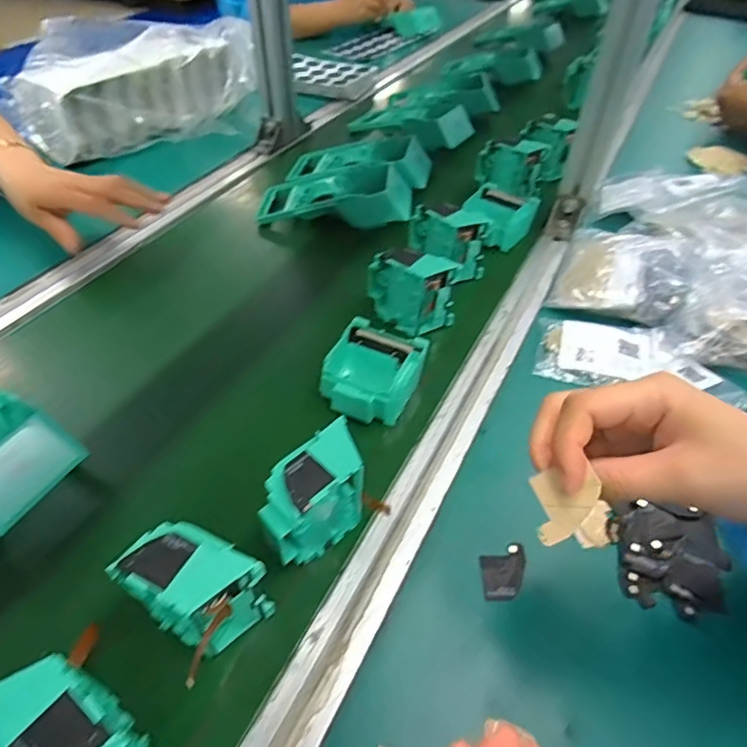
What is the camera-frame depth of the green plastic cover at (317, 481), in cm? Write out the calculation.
Edges: (266, 534), (362, 461)
Real size across the line of sight ≈ 7.8 cm
Size in the image = sqrt((362 - 266)^2 + (534 - 461)^2) = 121 px
Focal length ≈ 530 px
Distance from the camera = focal length * real size / size in the image = 530 * 7.8 / 121 = 34.2 cm
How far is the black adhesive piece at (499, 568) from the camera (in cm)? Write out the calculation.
Edges: (510, 543), (509, 600)
Real size across the line of sight ≈ 3.8 cm
Size in the image = sqrt((510 - 509)^2 + (600 - 543)^2) = 57 px
Distance from the camera = focal length * real size / size in the image = 530 * 3.8 / 57 = 35.3 cm
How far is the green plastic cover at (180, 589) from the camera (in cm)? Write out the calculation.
Edges: (148, 530), (246, 631)
Real size across the line of sight ≈ 8.1 cm
Size in the image = sqrt((246 - 148)^2 + (631 - 530)^2) = 141 px
Distance from the camera = focal length * real size / size in the image = 530 * 8.1 / 141 = 30.4 cm
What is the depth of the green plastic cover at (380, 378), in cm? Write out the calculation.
Edges: (384, 330), (353, 419)
Real size across the line of sight ≈ 8.2 cm
Size in the image = sqrt((384 - 353)^2 + (419 - 330)^2) = 94 px
Distance from the camera = focal length * real size / size in the image = 530 * 8.2 / 94 = 46.2 cm
